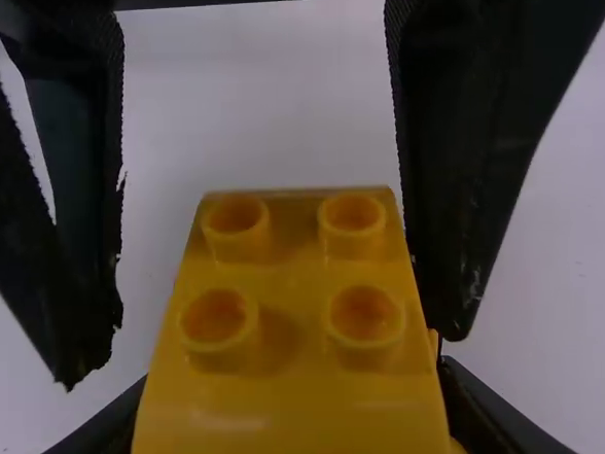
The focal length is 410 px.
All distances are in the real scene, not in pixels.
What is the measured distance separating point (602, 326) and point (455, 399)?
2.73 inches

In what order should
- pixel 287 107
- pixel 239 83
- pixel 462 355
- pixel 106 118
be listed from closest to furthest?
pixel 106 118, pixel 462 355, pixel 287 107, pixel 239 83

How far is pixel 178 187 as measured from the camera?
0.162 metres

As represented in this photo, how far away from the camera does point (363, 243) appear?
64mm

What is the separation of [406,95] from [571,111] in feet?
0.490

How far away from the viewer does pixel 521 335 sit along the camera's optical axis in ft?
0.360

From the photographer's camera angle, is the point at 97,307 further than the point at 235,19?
No

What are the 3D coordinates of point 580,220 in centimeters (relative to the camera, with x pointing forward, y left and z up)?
(13.8, -9.7, 0.2)

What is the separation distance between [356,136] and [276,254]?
125mm

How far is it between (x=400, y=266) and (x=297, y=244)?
18mm

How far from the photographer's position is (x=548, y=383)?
3.94 inches

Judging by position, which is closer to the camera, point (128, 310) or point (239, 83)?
point (128, 310)

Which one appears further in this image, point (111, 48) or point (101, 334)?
point (111, 48)

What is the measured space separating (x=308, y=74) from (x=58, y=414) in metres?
0.193

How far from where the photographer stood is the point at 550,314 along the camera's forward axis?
11.4cm

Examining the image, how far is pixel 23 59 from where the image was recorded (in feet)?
0.274

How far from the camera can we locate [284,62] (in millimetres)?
237

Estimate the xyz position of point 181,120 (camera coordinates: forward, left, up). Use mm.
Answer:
(198, 59, 52)

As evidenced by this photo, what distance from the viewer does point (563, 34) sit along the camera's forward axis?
0.165ft

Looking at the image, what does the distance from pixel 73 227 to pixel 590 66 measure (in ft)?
0.849

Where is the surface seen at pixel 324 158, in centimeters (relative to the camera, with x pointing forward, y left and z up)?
(17.1, -0.9, 2.9)

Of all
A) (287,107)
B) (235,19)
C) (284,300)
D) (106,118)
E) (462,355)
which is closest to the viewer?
(284,300)

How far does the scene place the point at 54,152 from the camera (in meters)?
0.081
